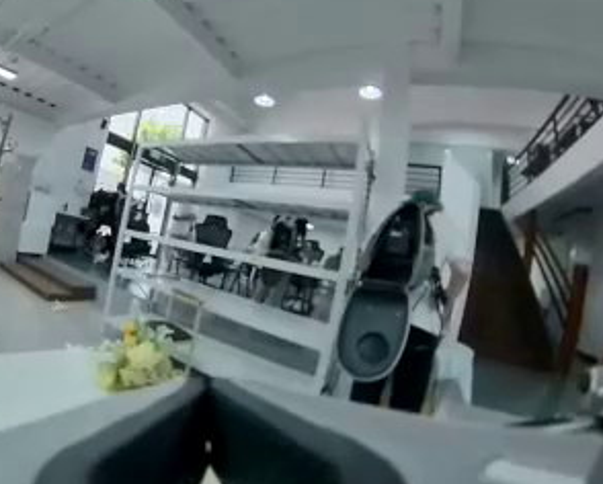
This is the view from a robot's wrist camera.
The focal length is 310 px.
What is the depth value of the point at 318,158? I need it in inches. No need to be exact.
95
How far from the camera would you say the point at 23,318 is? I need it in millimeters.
1915
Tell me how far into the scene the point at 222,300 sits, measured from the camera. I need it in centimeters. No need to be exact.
223
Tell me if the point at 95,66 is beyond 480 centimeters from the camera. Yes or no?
no
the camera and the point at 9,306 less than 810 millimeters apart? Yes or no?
no
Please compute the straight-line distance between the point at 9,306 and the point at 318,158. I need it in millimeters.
3111
